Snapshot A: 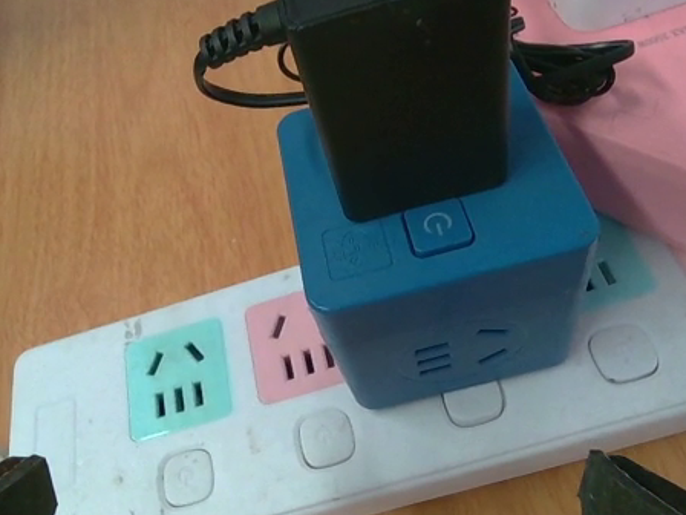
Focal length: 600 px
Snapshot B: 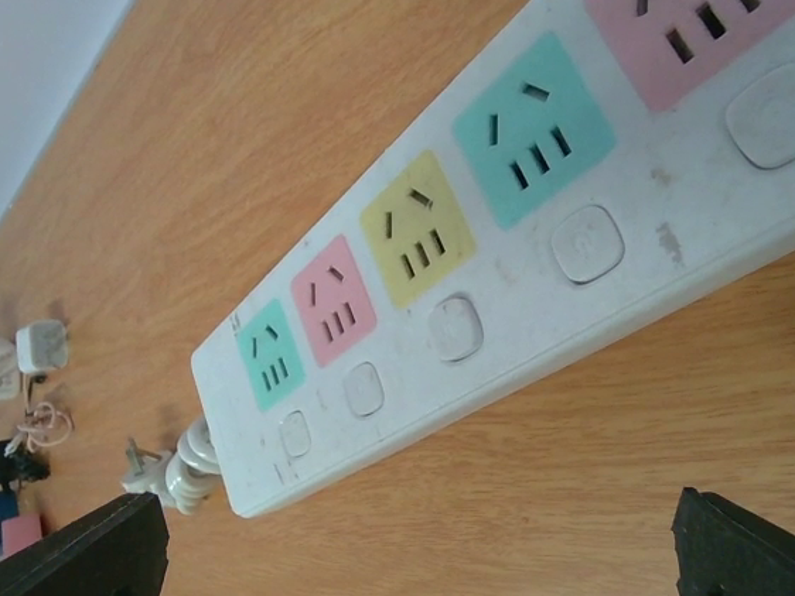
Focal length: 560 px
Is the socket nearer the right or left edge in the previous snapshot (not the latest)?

left

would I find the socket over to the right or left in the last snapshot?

right

